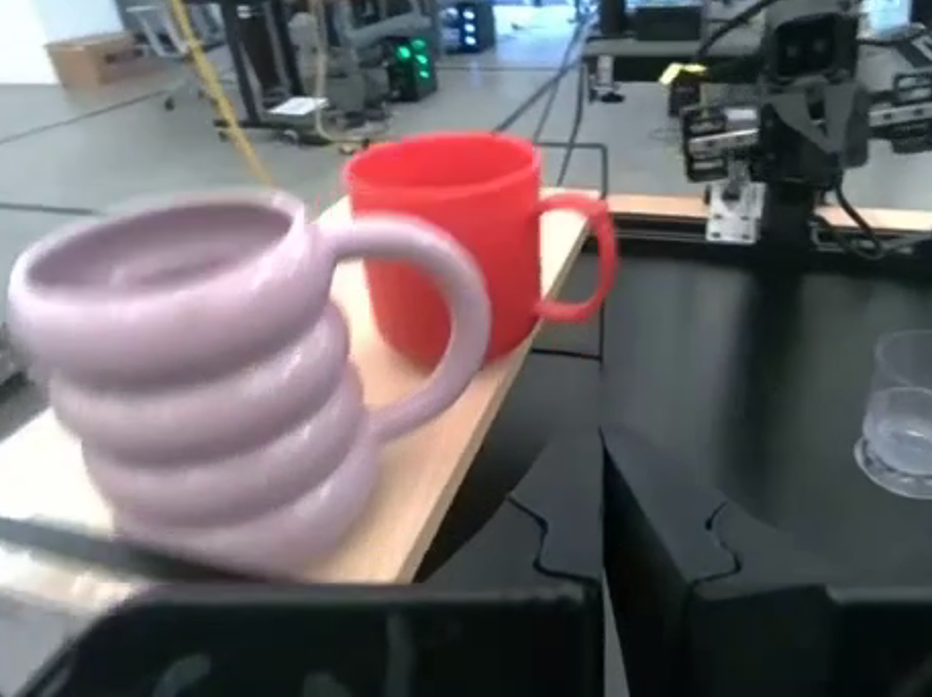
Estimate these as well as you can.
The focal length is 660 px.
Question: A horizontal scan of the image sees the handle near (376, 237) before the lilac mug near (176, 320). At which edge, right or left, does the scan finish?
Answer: left

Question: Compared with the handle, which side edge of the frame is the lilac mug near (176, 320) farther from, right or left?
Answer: right

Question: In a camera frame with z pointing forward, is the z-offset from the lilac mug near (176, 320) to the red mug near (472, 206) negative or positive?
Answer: positive

